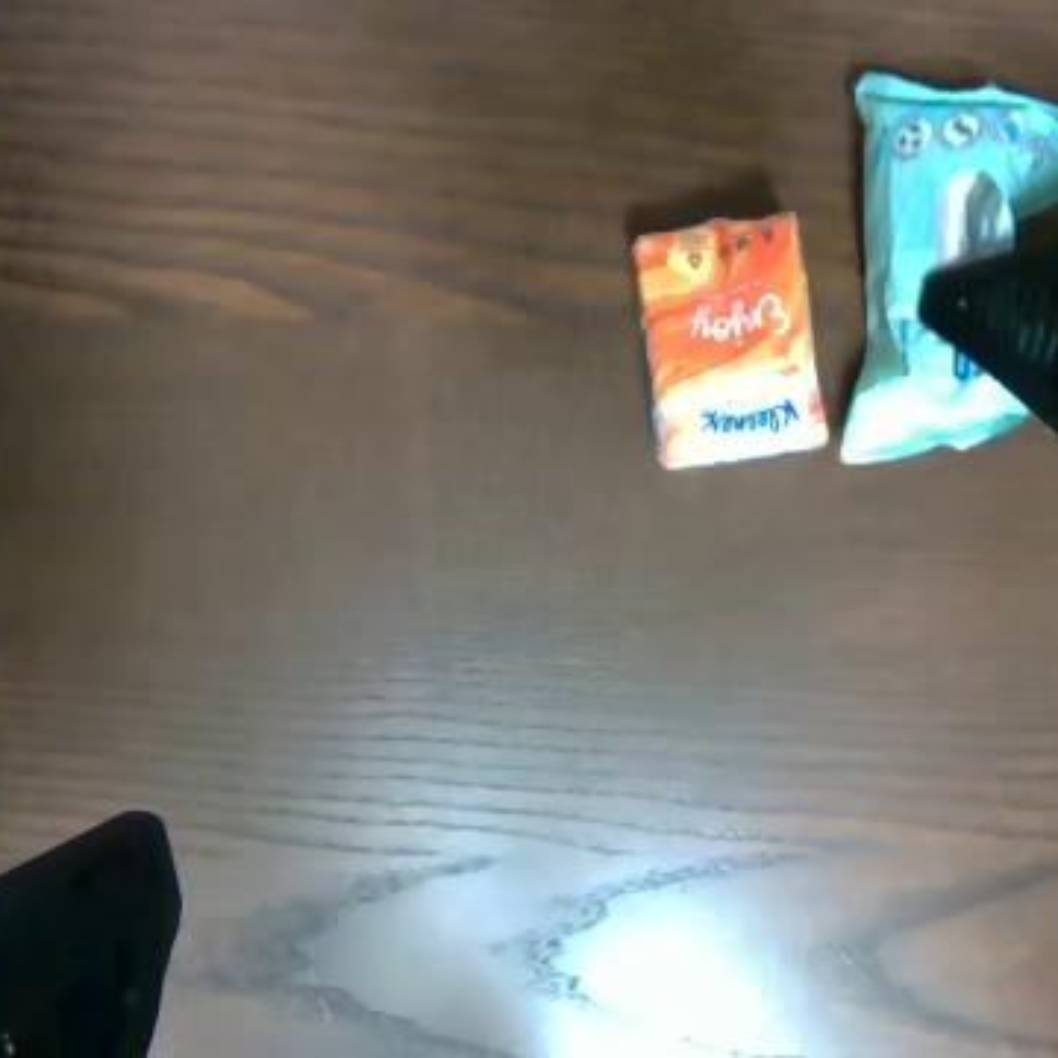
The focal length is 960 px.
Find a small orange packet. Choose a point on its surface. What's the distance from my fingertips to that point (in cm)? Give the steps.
Where the fingertips would meet: at (619, 868), depth ≈ 9.5 cm
Small orange packet: at (721, 268), depth ≈ 29.5 cm
Forward = object depth - fingertip depth = 29.5 - 9.5 = 20.0 cm
Right of the fingertips ≈ 2.9 cm
Down from the fingertips ≈ -11.4 cm
Straight-line distance = sqrt(forward^2 + right^2 + down^2) = sqrt(20.0^2 + 2.9^2 + (-11.4)^2) = 23.2 cm
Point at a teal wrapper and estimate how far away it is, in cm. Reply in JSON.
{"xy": [983, 157], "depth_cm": 28.5}
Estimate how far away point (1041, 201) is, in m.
0.300
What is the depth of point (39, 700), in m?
0.317
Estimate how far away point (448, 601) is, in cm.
32.3
